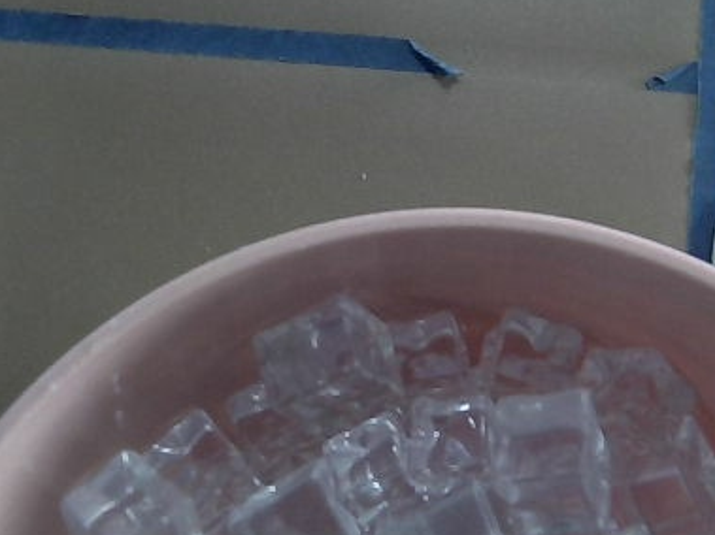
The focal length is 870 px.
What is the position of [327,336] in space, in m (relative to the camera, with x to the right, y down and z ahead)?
(-0.006, 0.015, 0.186)

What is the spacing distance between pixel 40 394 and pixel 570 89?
0.582 ft

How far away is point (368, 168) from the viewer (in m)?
0.259

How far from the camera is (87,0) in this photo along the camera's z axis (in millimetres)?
268

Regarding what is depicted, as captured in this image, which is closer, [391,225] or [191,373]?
[391,225]

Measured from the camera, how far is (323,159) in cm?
26.0

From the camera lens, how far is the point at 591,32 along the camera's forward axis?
26.2 cm

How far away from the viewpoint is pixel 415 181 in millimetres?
258

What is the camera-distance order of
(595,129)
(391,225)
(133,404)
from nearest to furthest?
(391,225) → (133,404) → (595,129)

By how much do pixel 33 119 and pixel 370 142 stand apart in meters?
0.103

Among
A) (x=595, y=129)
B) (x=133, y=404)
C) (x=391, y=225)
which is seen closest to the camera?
(x=391, y=225)

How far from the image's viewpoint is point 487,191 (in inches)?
10.12

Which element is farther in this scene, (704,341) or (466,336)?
(466,336)

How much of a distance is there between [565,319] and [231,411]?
7.5 centimetres

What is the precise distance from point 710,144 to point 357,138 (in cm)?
10.4

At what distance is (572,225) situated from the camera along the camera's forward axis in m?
0.155

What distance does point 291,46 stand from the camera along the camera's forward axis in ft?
0.868

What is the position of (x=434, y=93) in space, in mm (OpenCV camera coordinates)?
(23, -52, 261)

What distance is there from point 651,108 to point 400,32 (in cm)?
7.8

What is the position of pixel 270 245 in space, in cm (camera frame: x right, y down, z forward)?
(-1.5, -0.4, 15.2)

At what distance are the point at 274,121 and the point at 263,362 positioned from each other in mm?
97

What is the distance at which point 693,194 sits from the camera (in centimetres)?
25.5
